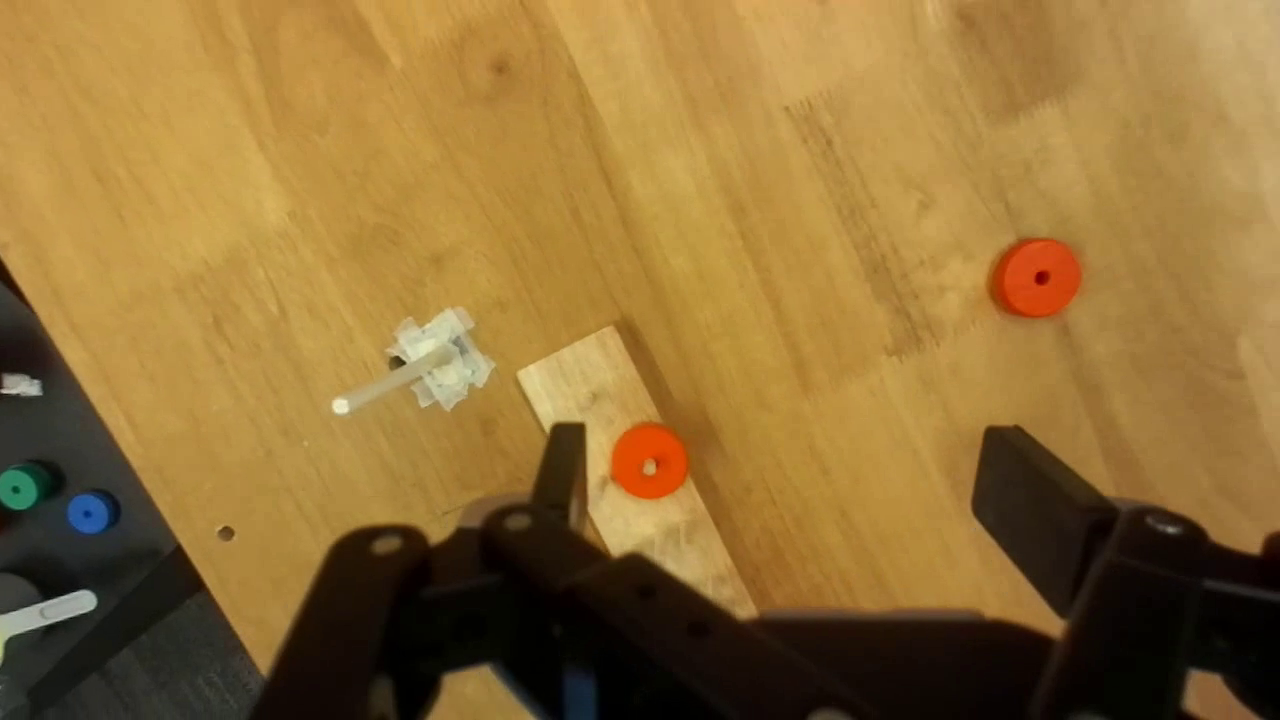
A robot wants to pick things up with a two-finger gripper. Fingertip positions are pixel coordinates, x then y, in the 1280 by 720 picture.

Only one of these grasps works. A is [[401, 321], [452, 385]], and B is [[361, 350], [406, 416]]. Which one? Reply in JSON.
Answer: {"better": "B", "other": "misses"}

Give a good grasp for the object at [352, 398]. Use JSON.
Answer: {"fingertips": [[364, 354], [402, 413]]}

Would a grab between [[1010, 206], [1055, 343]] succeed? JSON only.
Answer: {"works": true}

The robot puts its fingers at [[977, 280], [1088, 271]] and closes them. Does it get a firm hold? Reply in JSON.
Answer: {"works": true}

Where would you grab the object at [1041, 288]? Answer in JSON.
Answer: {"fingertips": [[1017, 340], [1044, 217]]}

